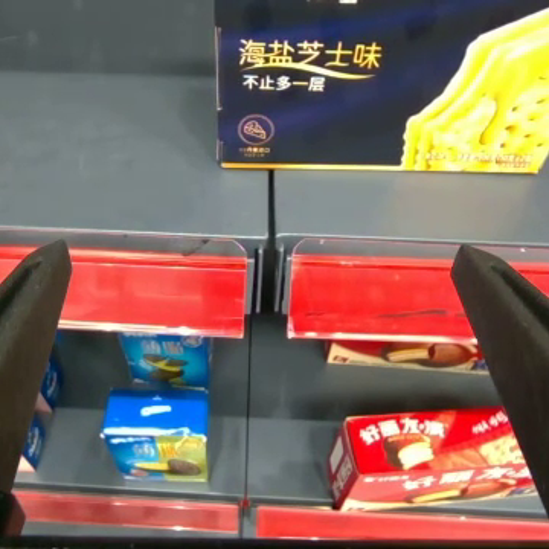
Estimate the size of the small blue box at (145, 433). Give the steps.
Real size ≈ 9.7 cm
Edges: (101, 433), (206, 435)
Size in pixels = sqrt((206 - 101)^2 + (435 - 433)^2) = 105 px
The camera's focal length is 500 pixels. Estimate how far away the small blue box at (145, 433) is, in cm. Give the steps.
Distance = focal length * real size / size in pixels = 500 * 9.7 / 105 = 46.2 cm
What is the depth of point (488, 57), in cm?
21.1
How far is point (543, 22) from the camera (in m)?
0.200
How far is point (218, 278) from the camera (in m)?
0.234
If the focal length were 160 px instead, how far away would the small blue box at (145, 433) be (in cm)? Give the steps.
Distance = focal length * real size / size in pixels = 160 * 9.7 / 105 = 14.8 cm
